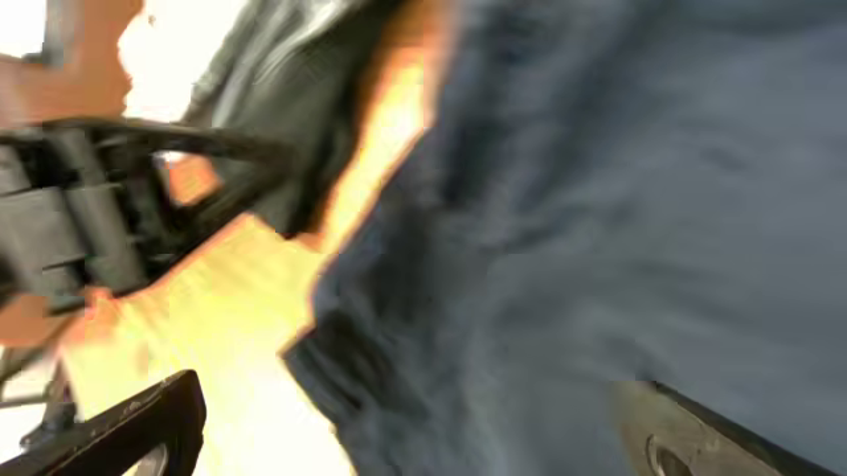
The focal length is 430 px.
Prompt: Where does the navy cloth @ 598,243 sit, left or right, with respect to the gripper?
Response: Right

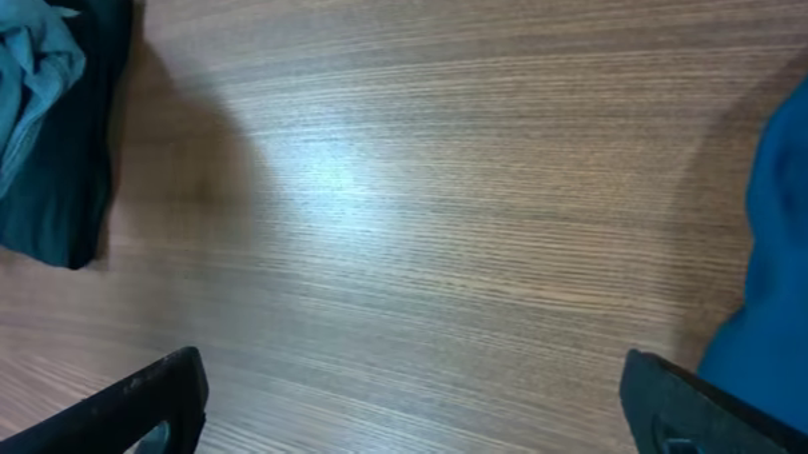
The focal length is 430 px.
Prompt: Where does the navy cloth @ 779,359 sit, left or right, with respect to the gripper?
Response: Right

